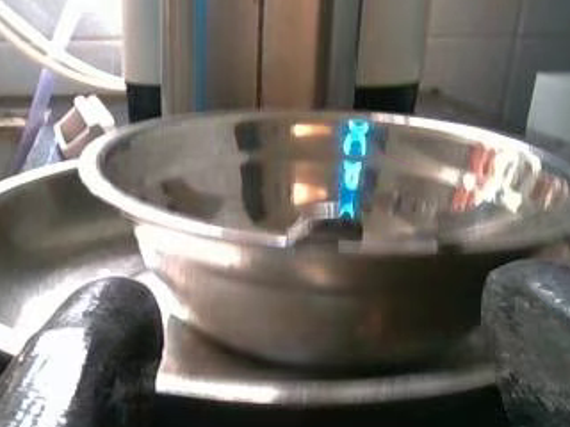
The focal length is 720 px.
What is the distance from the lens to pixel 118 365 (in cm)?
7.1

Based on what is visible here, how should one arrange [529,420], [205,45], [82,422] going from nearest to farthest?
[82,422] < [529,420] < [205,45]

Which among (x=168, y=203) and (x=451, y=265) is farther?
(x=168, y=203)

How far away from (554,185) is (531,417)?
0.416 feet

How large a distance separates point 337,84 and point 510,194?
0.615 ft

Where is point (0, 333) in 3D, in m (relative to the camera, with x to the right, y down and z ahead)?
(-0.064, 0.027, 0.153)

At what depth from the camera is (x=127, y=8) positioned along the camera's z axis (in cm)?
46.0

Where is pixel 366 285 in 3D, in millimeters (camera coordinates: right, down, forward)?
(18, 16, 162)

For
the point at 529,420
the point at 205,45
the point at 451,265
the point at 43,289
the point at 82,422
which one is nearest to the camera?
the point at 82,422

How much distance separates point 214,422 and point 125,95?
0.404 meters

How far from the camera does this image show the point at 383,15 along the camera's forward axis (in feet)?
1.526

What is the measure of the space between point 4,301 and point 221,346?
6.7 centimetres

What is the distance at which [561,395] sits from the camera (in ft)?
0.254

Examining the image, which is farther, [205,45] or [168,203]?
[205,45]

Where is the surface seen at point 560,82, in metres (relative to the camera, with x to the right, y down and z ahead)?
(0.202, -0.095, 0.566)

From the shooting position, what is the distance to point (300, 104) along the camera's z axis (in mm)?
386

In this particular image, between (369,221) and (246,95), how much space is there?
0.556ft

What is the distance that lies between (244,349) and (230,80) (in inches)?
8.55

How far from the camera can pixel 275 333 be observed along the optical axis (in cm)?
17.9

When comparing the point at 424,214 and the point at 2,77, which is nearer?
the point at 424,214

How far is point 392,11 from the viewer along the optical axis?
1.540 feet

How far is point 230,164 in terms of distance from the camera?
0.242 m

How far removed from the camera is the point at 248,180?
0.792ft
